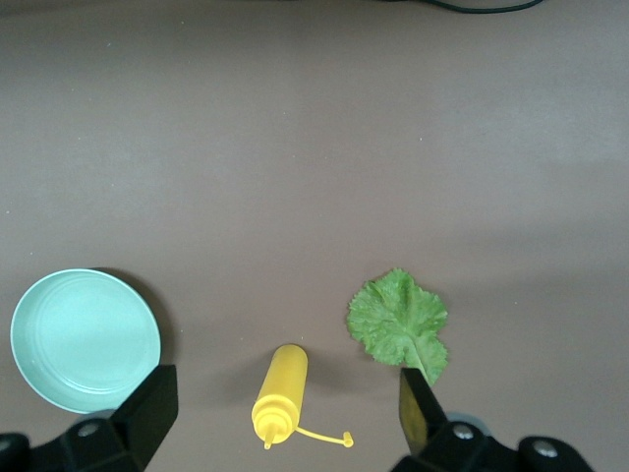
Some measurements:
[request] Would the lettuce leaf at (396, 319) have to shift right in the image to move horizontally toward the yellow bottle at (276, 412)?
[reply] no
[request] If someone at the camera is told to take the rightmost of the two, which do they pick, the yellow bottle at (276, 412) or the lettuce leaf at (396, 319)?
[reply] the lettuce leaf
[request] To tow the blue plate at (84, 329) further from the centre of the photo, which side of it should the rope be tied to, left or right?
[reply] left
